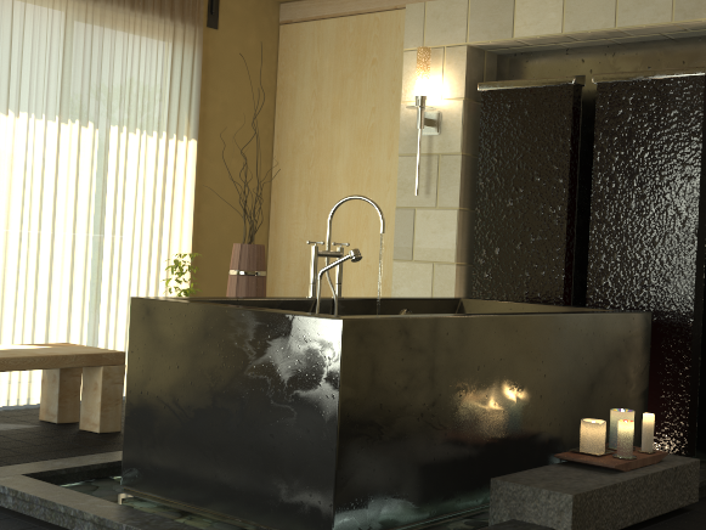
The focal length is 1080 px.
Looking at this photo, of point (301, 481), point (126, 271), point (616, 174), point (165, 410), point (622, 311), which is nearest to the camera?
point (301, 481)

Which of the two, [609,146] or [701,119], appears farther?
[609,146]

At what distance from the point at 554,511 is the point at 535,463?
69 centimetres

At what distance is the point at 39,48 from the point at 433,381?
3501 mm

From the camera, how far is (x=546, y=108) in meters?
5.66

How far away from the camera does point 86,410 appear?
5469 mm

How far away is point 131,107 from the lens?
21.5 ft

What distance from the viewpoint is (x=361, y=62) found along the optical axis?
6964 millimetres

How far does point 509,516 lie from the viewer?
3.66m

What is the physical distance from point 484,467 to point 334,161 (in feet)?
11.5

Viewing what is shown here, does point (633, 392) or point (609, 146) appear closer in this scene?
point (633, 392)

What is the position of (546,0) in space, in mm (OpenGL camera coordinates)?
(1028, 1407, -5660)

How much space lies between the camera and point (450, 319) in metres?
3.76

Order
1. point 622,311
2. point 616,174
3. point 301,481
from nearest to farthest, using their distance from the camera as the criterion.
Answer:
point 301,481 → point 622,311 → point 616,174

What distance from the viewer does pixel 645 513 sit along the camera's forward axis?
154 inches

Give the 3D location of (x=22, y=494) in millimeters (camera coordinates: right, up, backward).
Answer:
(-1128, -783, -3778)

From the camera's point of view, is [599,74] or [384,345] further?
[599,74]

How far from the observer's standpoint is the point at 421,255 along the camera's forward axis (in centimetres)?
618

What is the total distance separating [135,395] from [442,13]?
313 centimetres

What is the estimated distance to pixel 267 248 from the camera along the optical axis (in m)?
7.50

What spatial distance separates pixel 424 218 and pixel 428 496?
106 inches

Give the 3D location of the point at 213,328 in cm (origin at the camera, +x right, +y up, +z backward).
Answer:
(-48, -22, -375)

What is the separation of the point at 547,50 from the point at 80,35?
2.67m
